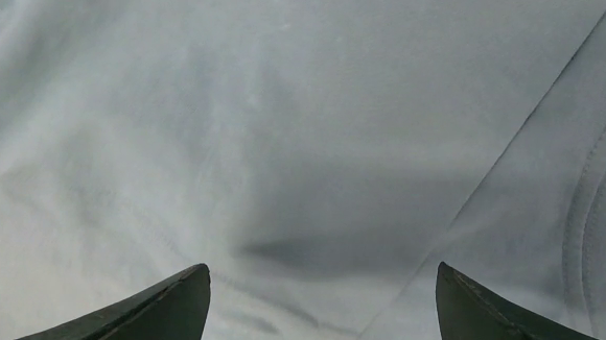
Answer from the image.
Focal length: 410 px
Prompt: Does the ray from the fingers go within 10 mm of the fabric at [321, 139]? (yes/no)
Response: no

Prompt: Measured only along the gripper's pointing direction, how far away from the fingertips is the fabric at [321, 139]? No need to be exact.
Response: 47 mm

